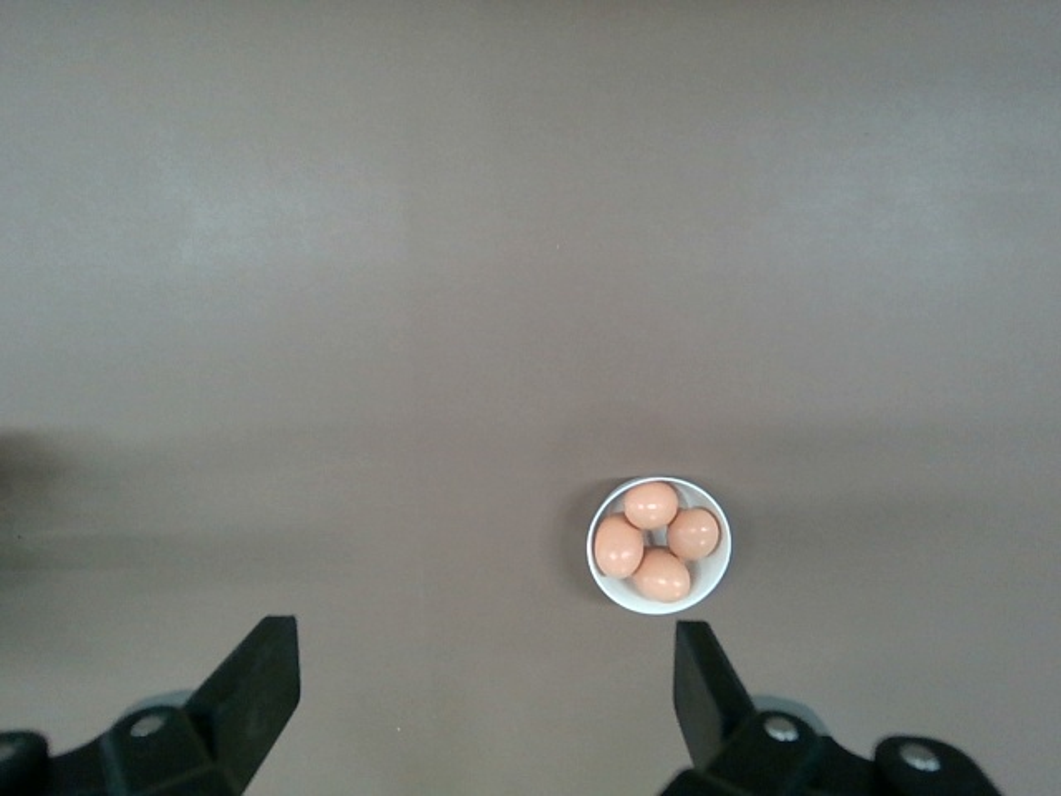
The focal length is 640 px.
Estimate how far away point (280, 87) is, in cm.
51.2
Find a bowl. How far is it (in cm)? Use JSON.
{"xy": [705, 571], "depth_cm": 53.4}
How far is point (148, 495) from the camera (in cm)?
56.8
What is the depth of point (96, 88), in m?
0.513
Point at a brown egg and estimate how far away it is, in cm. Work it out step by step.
Pixel: (660, 579)
Edges: (640, 565), (689, 590)
Size in the image = √((689 - 640)² + (590 - 565)²) = 55 px
True size ≈ 4.4 cm
Distance = focal length · true size / size in the image = 640 · 4.4 / 55 = 51.2 cm
